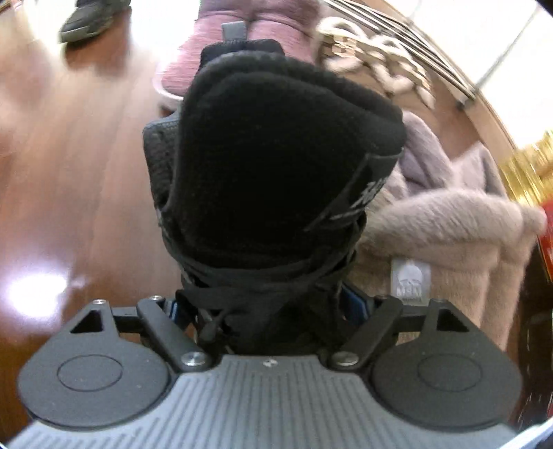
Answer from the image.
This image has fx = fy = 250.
In terms of distance to the camera, which is greater: the spot at pixel 161,432 or the spot at pixel 127,186?
Answer: The spot at pixel 127,186.
Is the spot at pixel 53,246 more distant from the camera than 0.13 m? Reply YES or NO.
Answer: YES.
How much distance separates the camera from the spot at pixel 96,264?
Answer: About 0.181 m.
Find the depth of the spot at pixel 158,362.
Answer: About 0.054 m.
Not the pixel distance, the real one: how far is the spot at pixel 161,321 from the spot at pixel 96,264?
Answer: About 0.155 m.
